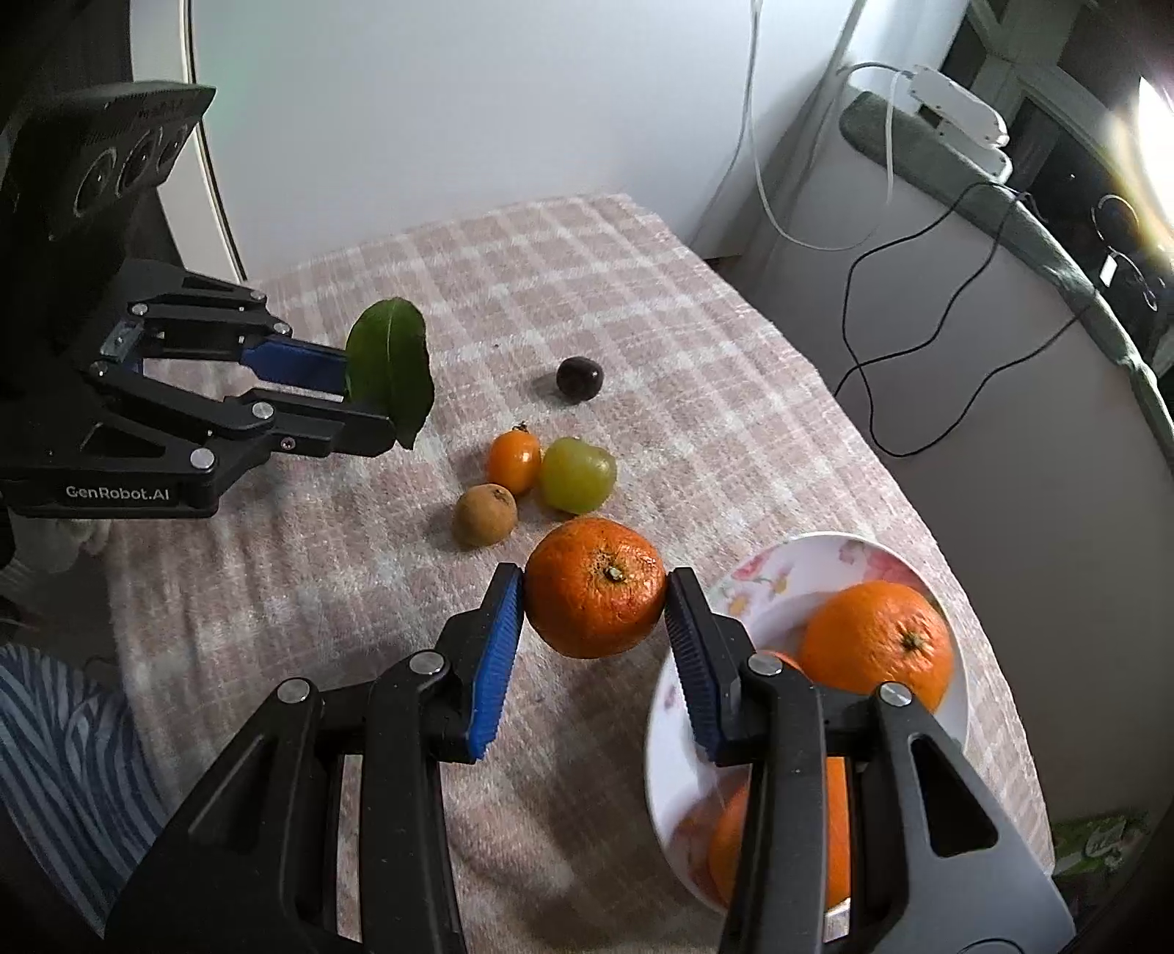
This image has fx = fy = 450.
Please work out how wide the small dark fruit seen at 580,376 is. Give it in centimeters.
2.4 centimeters
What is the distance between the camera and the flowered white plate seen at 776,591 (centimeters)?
17.4 centimeters
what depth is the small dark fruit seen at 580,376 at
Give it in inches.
8.9 inches
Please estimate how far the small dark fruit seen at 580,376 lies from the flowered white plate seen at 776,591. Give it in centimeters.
13.9 centimeters
